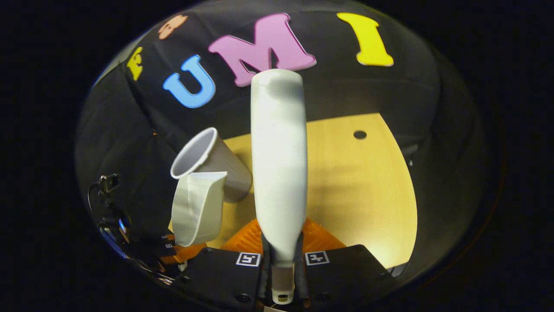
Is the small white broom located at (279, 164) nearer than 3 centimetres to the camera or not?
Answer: Nope.
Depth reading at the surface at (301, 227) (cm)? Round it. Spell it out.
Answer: Ten centimetres.
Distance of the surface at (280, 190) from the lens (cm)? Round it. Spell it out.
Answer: Nine centimetres.
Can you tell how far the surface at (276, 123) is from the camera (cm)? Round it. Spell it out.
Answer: Eight centimetres.
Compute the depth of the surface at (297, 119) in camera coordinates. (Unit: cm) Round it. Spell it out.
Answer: Eight centimetres.
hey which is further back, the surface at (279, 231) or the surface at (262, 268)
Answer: The surface at (279, 231).
